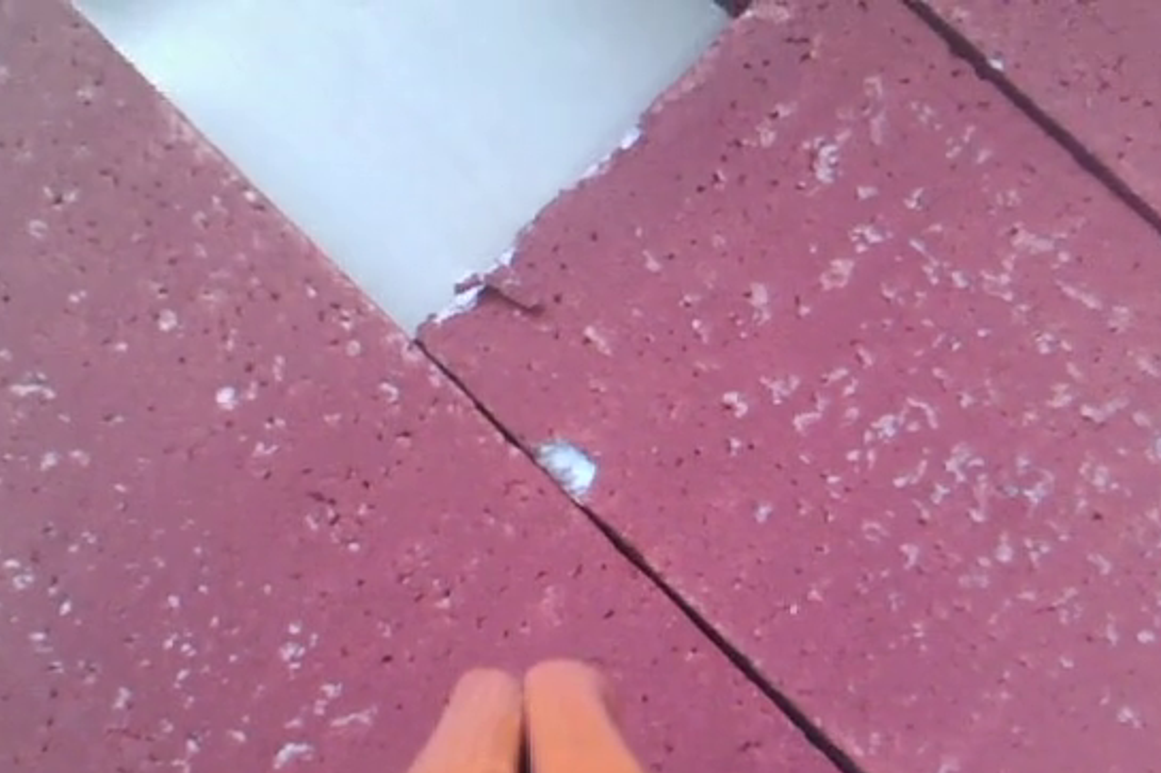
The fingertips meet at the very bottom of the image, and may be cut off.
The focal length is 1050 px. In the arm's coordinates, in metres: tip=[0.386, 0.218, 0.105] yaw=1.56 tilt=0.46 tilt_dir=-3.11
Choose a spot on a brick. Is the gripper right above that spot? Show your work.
Brick: at (880, 371)
Spot straight below the gripper: (531, 680)
Gap right in the picture ~ 0.066 m
Gap up in the picture ~ 0.060 m
Picture right, in the arm's axes = (cos(yaw), sin(yaw)) = (cos(1.56), sin(1.56)) = (0.011, 1.000)
Picture up, in the arm's axes = (-sin(yaw), cos(yaw)) = (-1.000, 0.011)
Move = gap right * picture right + gap up * picture up = 0.066 * (0.011, 1.000) + 0.060 * (-1.000, 0.011) = (-0.059, 0.067) m
New position = tip + move = (0.386, 0.218) + (-0.059, 0.067) = (0.327, 0.285) m
Distance to move = sqrt((-0.059)**2 + 0.067**2) = 0.089 m
Lined up (within 0.02 m)? 0.089 >= 0.02, so no
